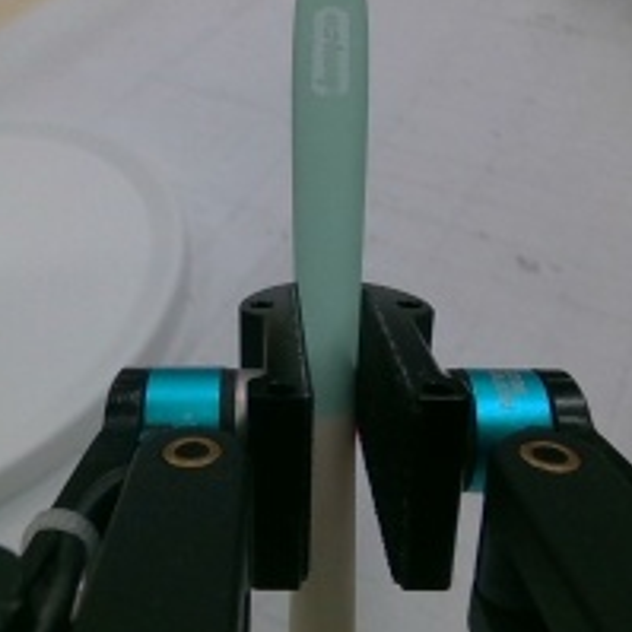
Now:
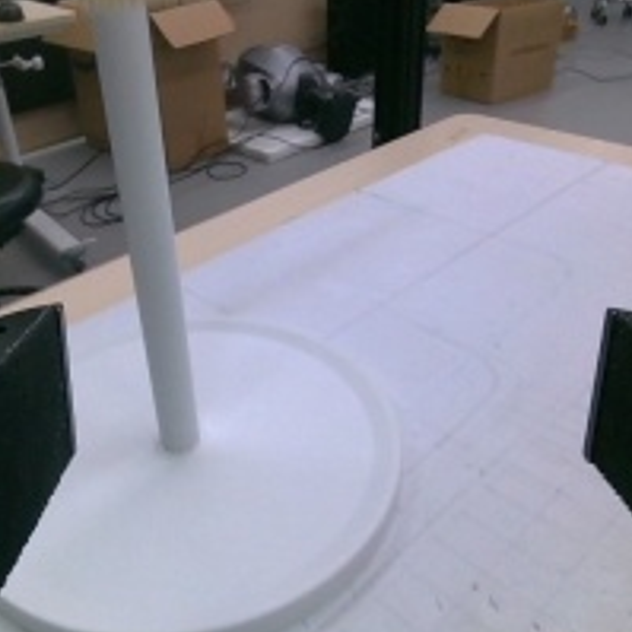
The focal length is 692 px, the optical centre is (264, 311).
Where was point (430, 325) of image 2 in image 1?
[213, 89]
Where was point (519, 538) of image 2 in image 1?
hidden
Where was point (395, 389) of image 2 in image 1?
[177, 166]
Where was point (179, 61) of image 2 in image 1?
out of view
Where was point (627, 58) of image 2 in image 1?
out of view
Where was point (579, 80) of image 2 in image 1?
out of view
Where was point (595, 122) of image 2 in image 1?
out of view
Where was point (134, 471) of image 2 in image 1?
out of view
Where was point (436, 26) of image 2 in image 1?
out of view
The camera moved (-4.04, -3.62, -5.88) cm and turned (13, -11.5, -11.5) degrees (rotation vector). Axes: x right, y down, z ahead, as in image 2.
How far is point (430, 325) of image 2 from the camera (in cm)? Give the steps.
In image 1: (213, 89)
Lens distortion: small
With the camera's turn undone = (213, 89) rotated by (-13, 11.5, 11.5) degrees = (380, 259)
Parallax in y = 259 − 325 = -66 px
Pixels from centre = 259 − 311 = -52 px
Depth = (focal length × move down − pixels from centre × move ahead) / parallax = (692 × (-3.62) − (-52) × (-5.88)) / (-66) = (-2505.04 − 305.76) / (-66) = -2810.8 / (-66) = 42.6 cm
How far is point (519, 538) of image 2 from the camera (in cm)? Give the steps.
In image 1: hidden, so can't triangulate
Estimated depth ≈ 28.6 cm
